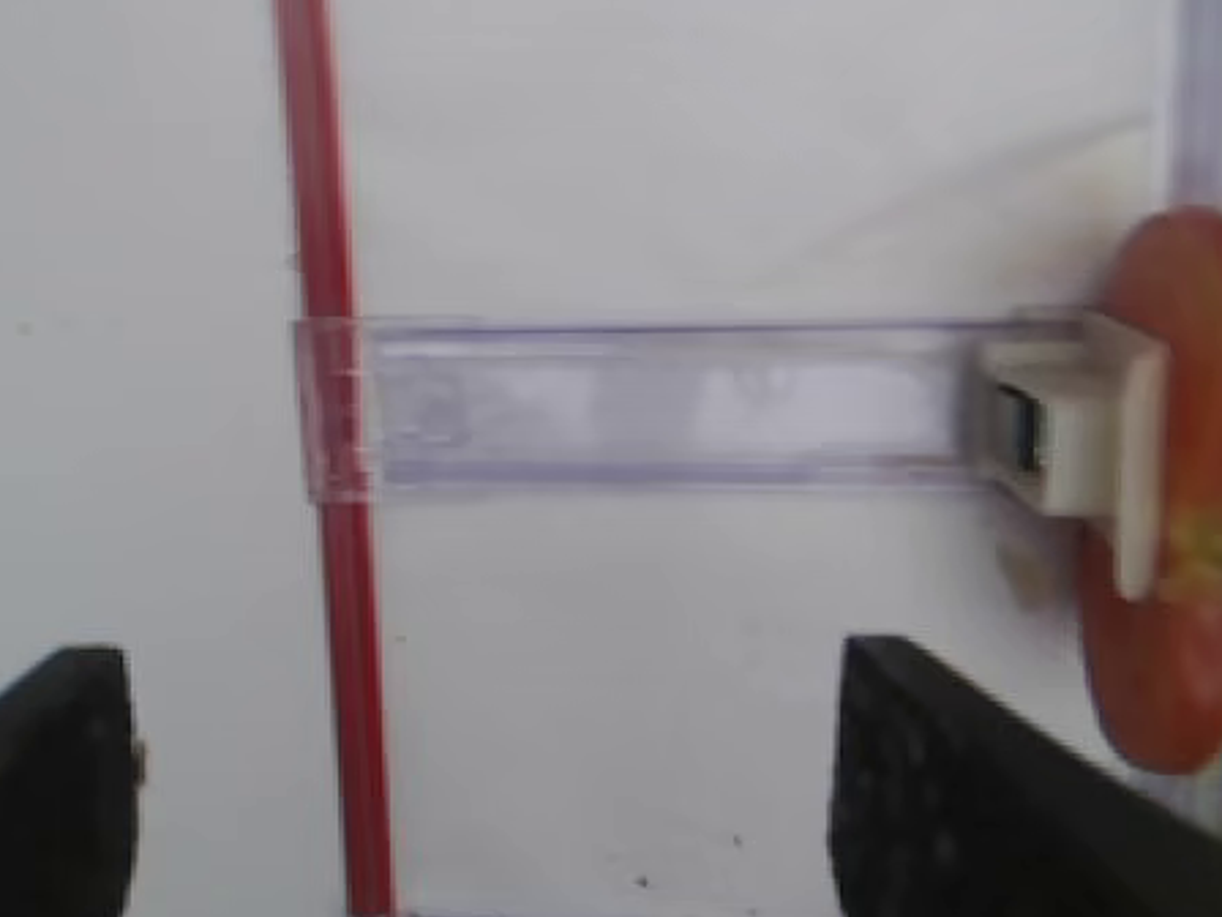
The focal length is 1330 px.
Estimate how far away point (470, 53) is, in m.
0.258
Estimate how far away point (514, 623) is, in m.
0.287
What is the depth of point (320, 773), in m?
0.302
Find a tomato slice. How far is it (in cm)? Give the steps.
Position in the image: (1171, 656)
Opposite edges: (1156, 771), (1206, 208)
Size in pixels = √((1206 - 1156)² + (771 - 208)²) = 565 px
Actual size ≈ 9.3 cm
Distance = focal length × actual size / size in pixels = 1330 × 9.3 / 565 = 21.9 cm
